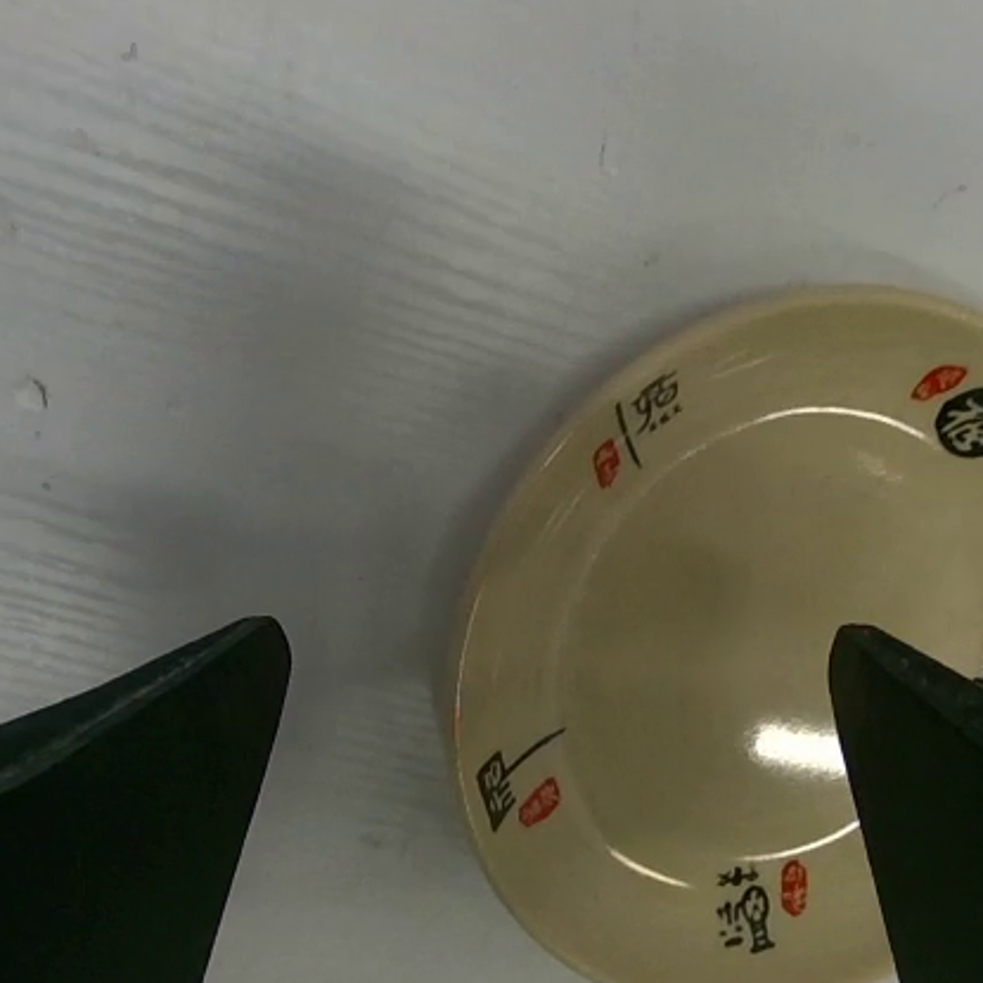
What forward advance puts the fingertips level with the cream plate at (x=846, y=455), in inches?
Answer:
It's 1.9 in.
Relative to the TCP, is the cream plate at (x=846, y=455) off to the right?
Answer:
Yes.
